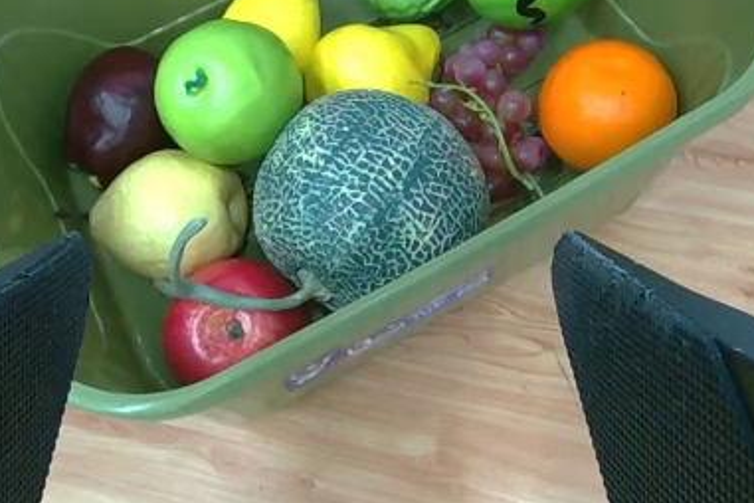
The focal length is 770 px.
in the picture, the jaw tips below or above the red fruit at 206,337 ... Above.
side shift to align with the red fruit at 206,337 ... Left by 5.8 cm.
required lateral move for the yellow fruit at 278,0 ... Left.
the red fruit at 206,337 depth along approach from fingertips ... 9.5 cm.
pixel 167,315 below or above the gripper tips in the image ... Below.
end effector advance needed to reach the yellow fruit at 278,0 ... 30.1 cm.
